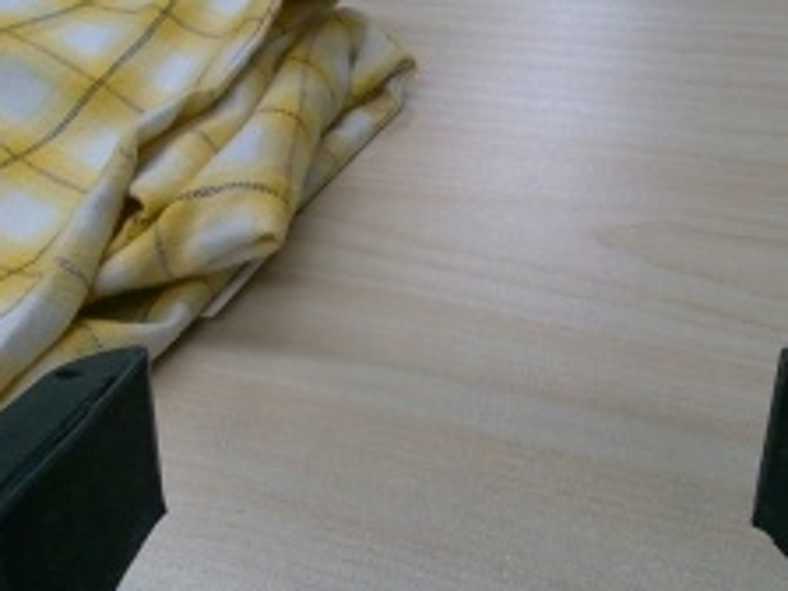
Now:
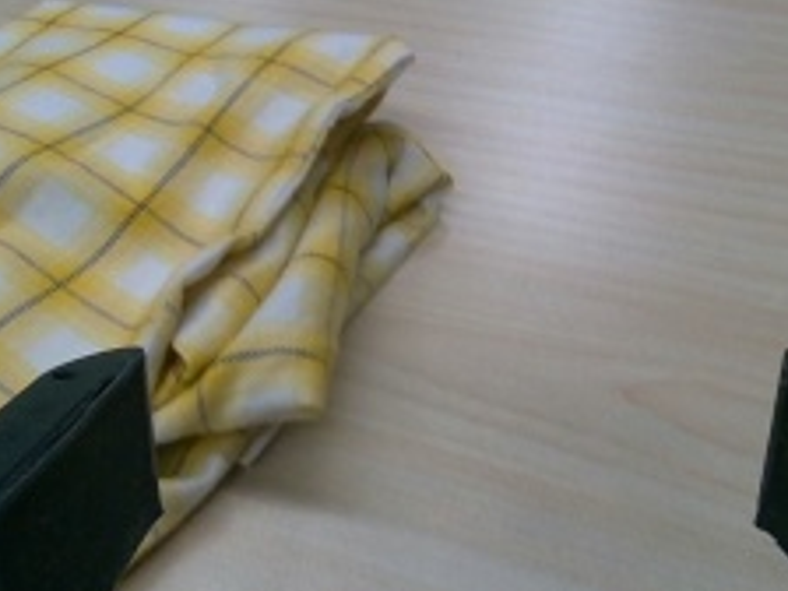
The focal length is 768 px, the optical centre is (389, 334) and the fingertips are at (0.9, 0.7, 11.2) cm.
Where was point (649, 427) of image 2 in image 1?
[621, 264]
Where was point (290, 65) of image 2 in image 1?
out of view
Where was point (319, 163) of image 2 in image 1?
[277, 32]
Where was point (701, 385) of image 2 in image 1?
[674, 225]
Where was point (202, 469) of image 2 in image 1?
[166, 315]
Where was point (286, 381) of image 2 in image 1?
[245, 212]
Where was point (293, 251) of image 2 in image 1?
[253, 110]
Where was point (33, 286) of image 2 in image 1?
out of view
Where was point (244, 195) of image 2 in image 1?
[202, 66]
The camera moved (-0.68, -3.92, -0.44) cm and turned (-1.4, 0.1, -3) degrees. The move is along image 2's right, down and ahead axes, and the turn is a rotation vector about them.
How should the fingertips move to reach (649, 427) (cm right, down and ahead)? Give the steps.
In image 1: (621, 264)
Lens distortion: small
Corrected for the turn = (621, 264) rotated by (1.4, -0.1, 3) degrees = (624, 257)
Shift in y = 257 − 427 = -170 px
Pixels from centre = 257 − 334 = -77 px
Depth = (focal length × move down − pixels from centre × move ahead) ÷ shift = (768 × (-3.92) − (-77) × (-0.44)) ÷ (-170) = (-3010.56 − 33.88) ÷ (-170) = -3044.44 ÷ (-170) = 17.9 cm
Right of the camera = (x − centre x) × depth ÷ focal length = (649 − 389) × 17.9 ÷ 768 = 6.1 cm
Down from the camera = (y − centre y) × depth ÷ focal length = (427 − 334) × 17.9 ÷ 768 = 2.2 cm
Offset = (right, down, depth) − fingertips = (6.1, 2.2, 17.9) − (0.9, 0.7, 11.2) = (5.2, 1.5, 6.7) cm
Between the fingers? no
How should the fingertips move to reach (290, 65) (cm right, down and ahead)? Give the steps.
In image 1: out of view, so can't triangulate
Depth by eye ≈ 21.5 cm
Right of the camera = (x − centre x) × depth ÷ focal length = (290 − 389) × 21.5 ÷ 768 = -2.8 cm
Down from the camera = (y − centre y) × depth ÷ focal length = (65 − 334) × 21.5 ÷ 768 = -7.5 cm
Offset = (right, down, depth) − fingertips = (-2.8, -7.5, 21.5) − (0.9, 0.7, 11.2) = (-3.7, -8.2, 10.3) cm
Between the fingers? no
